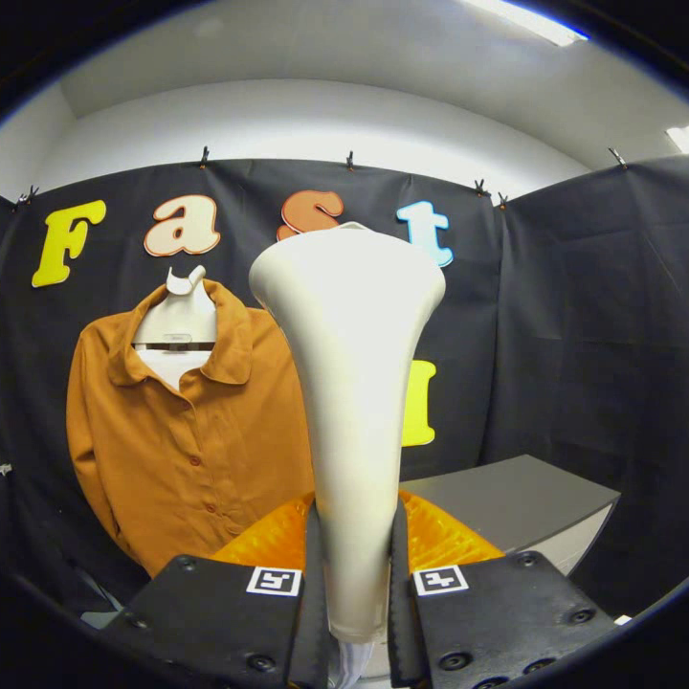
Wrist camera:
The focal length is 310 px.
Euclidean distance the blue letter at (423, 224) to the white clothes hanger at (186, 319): 838 mm.
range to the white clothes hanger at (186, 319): 419 mm.
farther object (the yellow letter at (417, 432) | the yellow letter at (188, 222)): The yellow letter at (417, 432).
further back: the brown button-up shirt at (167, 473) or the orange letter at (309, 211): The orange letter.
